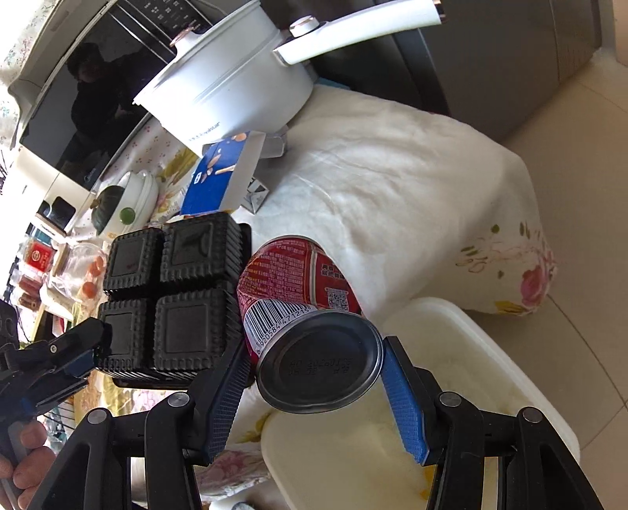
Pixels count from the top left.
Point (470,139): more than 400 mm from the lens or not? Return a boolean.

false

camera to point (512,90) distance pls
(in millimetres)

Its depth is about 392 mm.

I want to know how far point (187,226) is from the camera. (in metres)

The depth is 0.163 m.

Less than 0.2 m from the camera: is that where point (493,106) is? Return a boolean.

false

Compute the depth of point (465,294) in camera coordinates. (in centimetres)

I'd estimate 30.5 cm.

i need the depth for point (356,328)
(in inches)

3.6 in.

